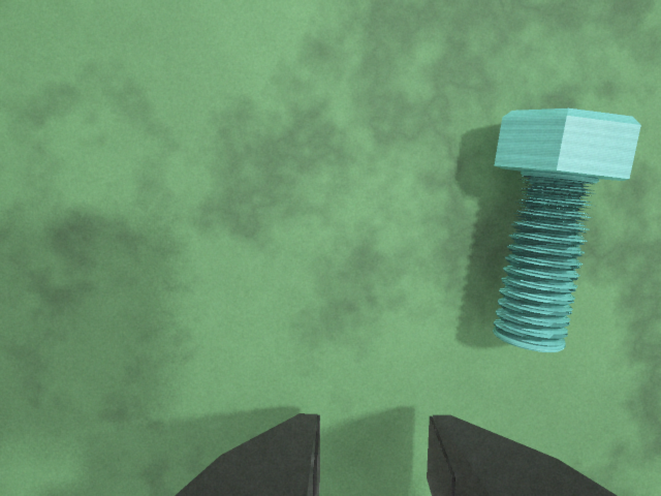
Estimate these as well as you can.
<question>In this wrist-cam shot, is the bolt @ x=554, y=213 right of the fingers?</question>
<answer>Yes.</answer>
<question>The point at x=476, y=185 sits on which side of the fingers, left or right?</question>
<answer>Right.</answer>
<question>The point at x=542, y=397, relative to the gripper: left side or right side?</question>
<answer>Right.</answer>
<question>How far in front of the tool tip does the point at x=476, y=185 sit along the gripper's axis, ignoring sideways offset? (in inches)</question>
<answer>Approximately 0.5 inches.</answer>
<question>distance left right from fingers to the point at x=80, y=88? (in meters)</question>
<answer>0.066 meters to the left.</answer>
